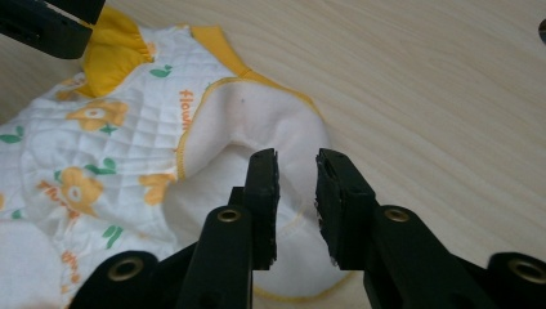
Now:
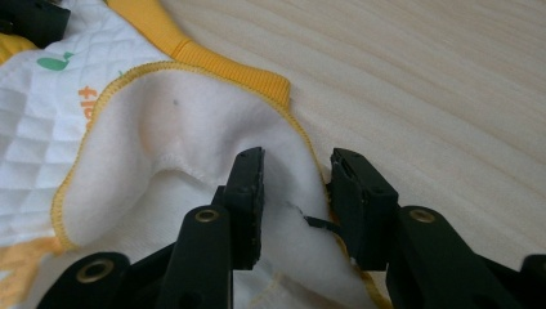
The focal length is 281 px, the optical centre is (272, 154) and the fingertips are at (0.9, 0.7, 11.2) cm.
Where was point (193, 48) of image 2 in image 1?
[253, 74]
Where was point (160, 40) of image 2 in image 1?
[232, 67]
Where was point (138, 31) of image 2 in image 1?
[218, 59]
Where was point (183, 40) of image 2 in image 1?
[246, 69]
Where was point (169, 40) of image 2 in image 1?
[237, 67]
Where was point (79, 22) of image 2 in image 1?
[174, 48]
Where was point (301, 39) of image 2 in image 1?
[315, 75]
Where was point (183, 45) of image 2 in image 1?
[247, 72]
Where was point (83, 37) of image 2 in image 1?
[178, 56]
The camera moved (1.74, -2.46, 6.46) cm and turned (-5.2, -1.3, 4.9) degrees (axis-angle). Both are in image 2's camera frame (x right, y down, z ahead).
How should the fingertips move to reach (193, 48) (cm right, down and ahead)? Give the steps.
Same point in image 1: (253, 74)
Lens distortion: small
With the camera's turn undone = (253, 74) rotated by (5.2, 1.3, -4.9) degrees = (251, 48)
Disparity in x = 251 − 193 = 58 px
Pixels from centre = 251 − 272 = -21 px
Depth = (focal length × move right − pixels from centre × move ahead) ÷ disparity = (281 × 1.74 − (-21) × 6.46) ÷ 58 = (488.94 − (-135.66)) ÷ 58 = 624.6 ÷ 58 = 10.8 cm
Right of the camera = (x − centre x) × depth ÷ focal length = (193 − 272) × 10.8 ÷ 281 = -3.0 cm
Down from the camera = (y − centre y) × depth ÷ focal length = (48 − 154) × 10.8 ÷ 281 = -4.1 cm
Offset = (right, down, depth) − fingertips = (-3.0, -4.1, 10.8) − (0.9, 0.7, 11.2) = (-3.9, -4.8, -0.4) cm
Would the fingertips close on that exact spot? no
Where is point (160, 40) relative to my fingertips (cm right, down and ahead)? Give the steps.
Same point in image 1: (232, 67)
Lens distortion: small
With the camera's turn undone = (232, 67) rotated by (5.2, 1.3, -4.9) degrees = (229, 42)
Disparity in x = 229 − 160 = 69 px
Pixels from centre = 229 − 272 = -43 px
Depth = (focal length × move right − pixels from centre × move ahead) ÷ disparity = (281 × 1.74 − (-43) × 6.46) ÷ 69 = (488.94 − (-277.78)) ÷ 69 = 766.72 ÷ 69 = 11.1 cm
Right of the camera = (x − centre x) × depth ÷ focal length = (160 − 272) × 11.1 ÷ 281 = -4.4 cm
Down from the camera = (y − centre y) × depth ÷ focal length = (40 − 154) × 11.1 ÷ 281 = -4.5 cm
Offset = (right, down, depth) − fingertips = (-4.4, -4.5, 11.1) − (0.9, 0.7, 11.2) = (-5.3, -5.2, -0.1) cm
Would the fingertips close on that exact spot? no
